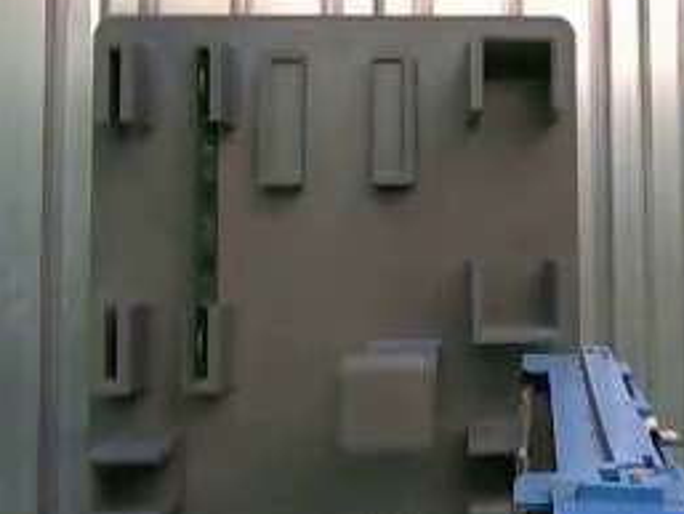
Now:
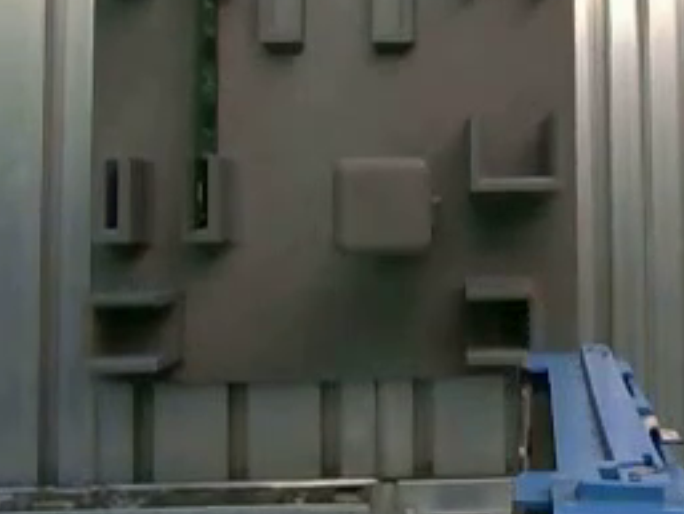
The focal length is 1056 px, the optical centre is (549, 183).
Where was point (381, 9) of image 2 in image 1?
[382, 149]
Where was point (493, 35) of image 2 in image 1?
[495, 173]
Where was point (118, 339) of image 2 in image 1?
[117, 492]
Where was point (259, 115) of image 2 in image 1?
[259, 257]
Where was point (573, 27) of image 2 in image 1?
[576, 158]
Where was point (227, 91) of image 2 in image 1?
[227, 233]
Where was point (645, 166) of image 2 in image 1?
[648, 300]
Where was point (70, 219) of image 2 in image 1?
[69, 360]
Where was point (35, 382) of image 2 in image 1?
out of view
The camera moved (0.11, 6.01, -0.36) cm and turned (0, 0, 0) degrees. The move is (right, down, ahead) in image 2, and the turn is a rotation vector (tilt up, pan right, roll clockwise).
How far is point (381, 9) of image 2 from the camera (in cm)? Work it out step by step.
In image 1: (382, 149)
Lens distortion: small
Without the rotation = (382, 149) rotated by (0, 0, 0) degrees = (382, 149)
Disparity in y = 149 - 9 = 140 px
Pixels from centre = 149 - 183 = -34 px
Depth = (focal length × move down - pixels from centre × move ahead) / disparity = (1056 × 6.01 - (-34) × (-0.36)) / 140 = (6346.56 - 12.24) / 140 = 6334.32 / 140 = 45.2 cm
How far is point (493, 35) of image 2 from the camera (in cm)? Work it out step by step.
In image 1: (495, 173)
Lens distortion: small
Without the rotation = (495, 173) rotated by (0, 0, 0) degrees = (495, 173)
Disparity in y = 173 - 35 = 138 px
Pixels from centre = 173 - 183 = -10 px
Depth = (focal length × move down - pixels from centre × move ahead) / disparity = (1056 × 6.01 - (-10) × (-0.36)) / 138 = (6346.56 - 3.6) / 138 = 6342.96 / 138 = 46.0 cm
